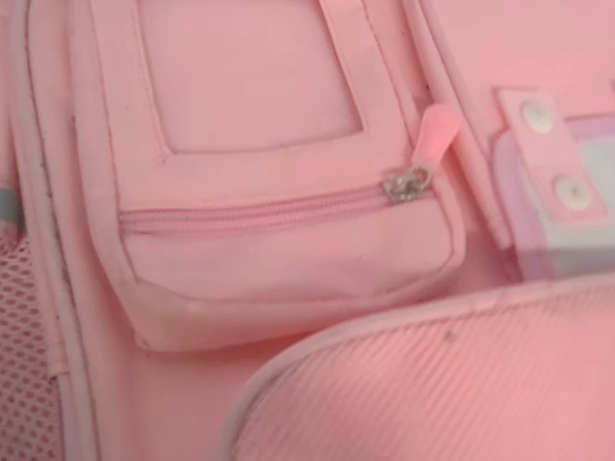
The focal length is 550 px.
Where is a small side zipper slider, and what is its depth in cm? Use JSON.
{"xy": [404, 188], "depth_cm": 18.3}
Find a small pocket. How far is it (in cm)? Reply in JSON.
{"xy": [263, 232], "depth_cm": 16.6}
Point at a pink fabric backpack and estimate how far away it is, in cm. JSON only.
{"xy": [366, 256], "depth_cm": 17.0}
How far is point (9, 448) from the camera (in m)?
0.143
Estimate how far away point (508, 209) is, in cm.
18.2
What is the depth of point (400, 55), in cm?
21.0
